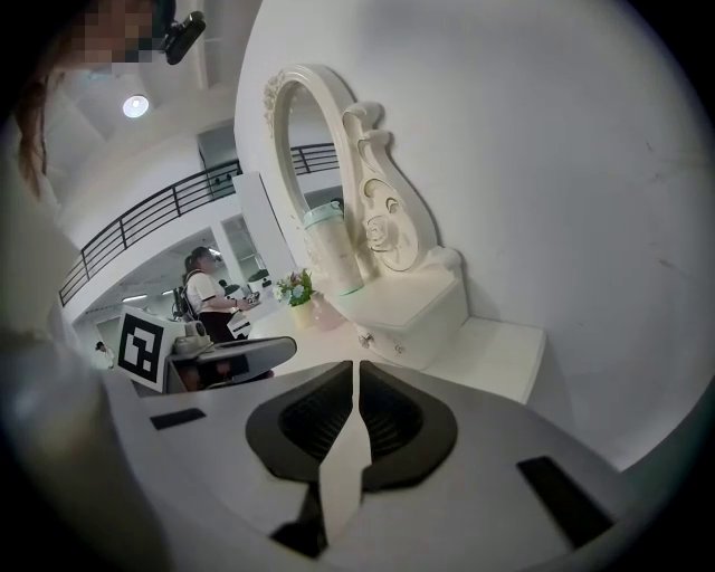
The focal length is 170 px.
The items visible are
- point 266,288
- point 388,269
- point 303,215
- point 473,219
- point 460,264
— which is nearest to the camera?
point 473,219

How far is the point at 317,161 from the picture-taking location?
11.922 feet

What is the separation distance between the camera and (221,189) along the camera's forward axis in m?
2.712

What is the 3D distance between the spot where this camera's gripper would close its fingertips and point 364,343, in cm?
18.1

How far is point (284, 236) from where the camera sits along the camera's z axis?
1.369 metres

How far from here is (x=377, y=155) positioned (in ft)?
0.805

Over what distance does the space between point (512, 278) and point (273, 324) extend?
78.2 centimetres

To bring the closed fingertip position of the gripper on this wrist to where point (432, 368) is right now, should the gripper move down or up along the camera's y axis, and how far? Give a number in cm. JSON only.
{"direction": "down", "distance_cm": 6.6}

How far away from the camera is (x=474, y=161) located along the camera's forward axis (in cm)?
16.2

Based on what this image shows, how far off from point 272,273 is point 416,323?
141.6 cm

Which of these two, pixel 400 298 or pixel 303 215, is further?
pixel 303 215

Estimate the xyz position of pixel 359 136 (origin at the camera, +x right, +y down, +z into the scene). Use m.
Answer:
(-0.001, -0.255, 0.242)

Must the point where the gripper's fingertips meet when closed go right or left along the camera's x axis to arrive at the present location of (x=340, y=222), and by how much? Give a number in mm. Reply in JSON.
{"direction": "left", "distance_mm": 32}

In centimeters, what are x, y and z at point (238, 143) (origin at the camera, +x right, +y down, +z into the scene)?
(-190.9, -220.0, 187.0)

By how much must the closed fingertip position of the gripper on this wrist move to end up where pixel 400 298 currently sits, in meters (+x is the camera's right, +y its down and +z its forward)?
(0.069, -0.029, 0.145)

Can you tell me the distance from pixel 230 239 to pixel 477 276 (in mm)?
3887

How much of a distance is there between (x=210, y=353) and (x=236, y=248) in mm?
3705

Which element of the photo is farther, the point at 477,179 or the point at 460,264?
the point at 460,264

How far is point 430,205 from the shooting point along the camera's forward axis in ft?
0.809

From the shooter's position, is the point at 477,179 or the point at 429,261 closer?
the point at 477,179

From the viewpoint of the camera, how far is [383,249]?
313 mm

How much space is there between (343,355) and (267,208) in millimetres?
1468

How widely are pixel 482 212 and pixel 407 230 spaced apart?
11.6cm

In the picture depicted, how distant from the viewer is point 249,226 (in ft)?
4.078

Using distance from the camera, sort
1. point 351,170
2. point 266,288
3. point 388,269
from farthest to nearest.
point 266,288 → point 388,269 → point 351,170

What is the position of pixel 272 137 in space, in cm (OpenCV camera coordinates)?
(-35.4, -58.7, 51.4)

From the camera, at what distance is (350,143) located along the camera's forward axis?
252mm
